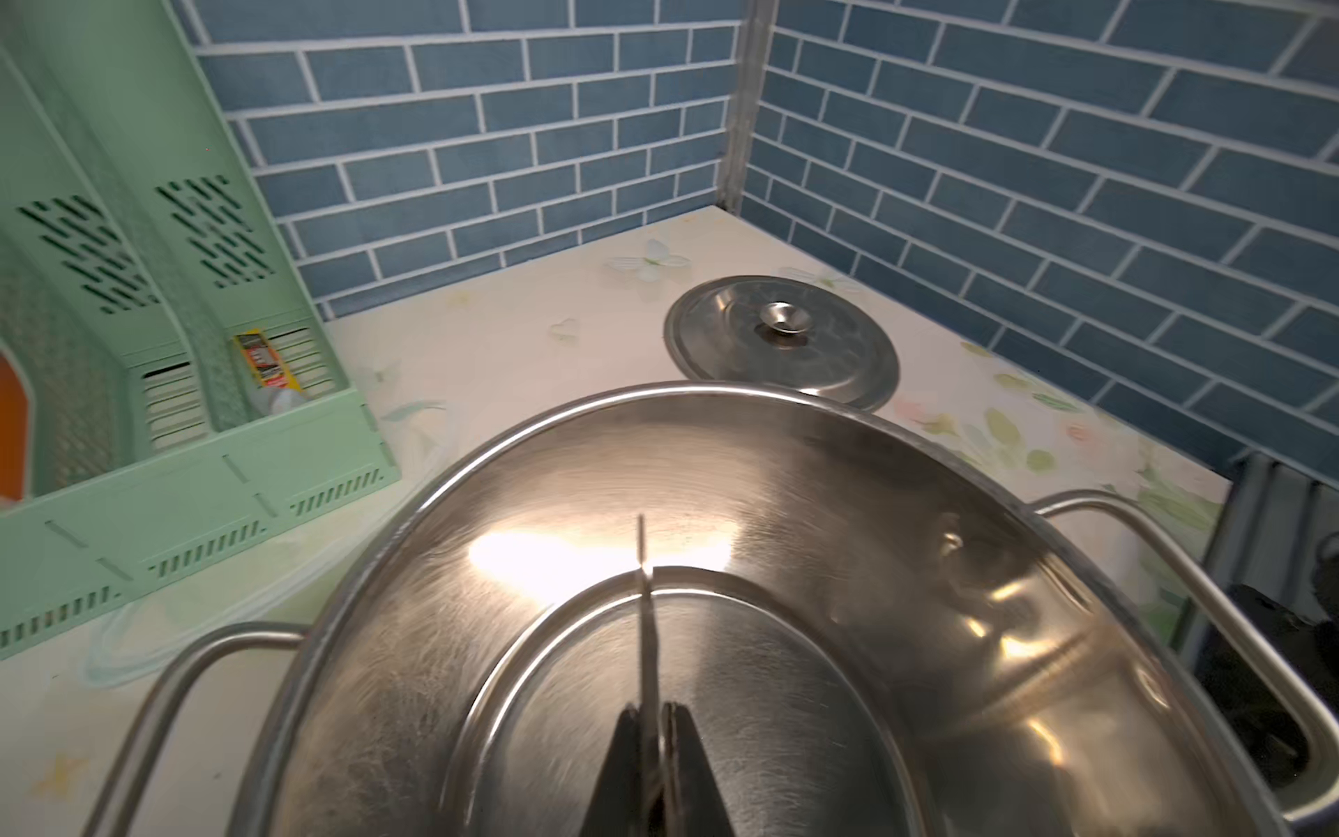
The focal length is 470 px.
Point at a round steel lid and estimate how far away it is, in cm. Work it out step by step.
Pixel: (755, 329)
Edges: (667, 316), (896, 357)
Size in the image = √((896 − 667)² + (357 − 316)²) = 233 px
Actual size ≈ 25.9 cm
Distance from the camera = focal length × actual size / size in the image = 470 × 25.9 / 233 = 52.2 cm
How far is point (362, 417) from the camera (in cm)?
32.9
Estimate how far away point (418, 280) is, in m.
0.56
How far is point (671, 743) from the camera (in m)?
0.08
